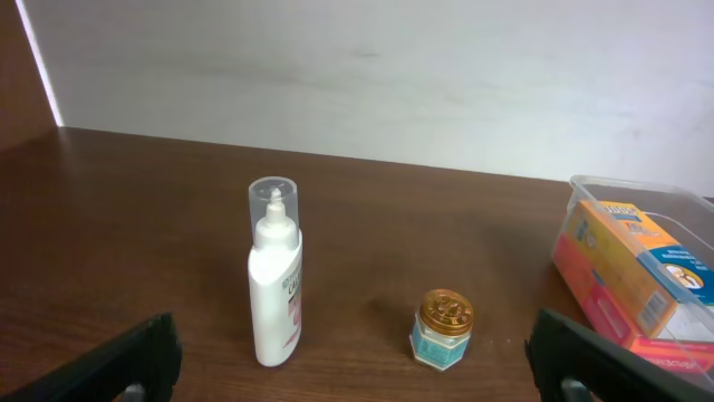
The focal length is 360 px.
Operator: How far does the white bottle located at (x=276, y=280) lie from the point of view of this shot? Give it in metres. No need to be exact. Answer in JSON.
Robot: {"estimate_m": 0.23}
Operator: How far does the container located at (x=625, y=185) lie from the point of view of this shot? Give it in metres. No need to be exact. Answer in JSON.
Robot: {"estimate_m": 0.39}
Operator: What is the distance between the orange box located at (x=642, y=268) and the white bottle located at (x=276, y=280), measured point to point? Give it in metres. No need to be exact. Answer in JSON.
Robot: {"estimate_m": 0.28}
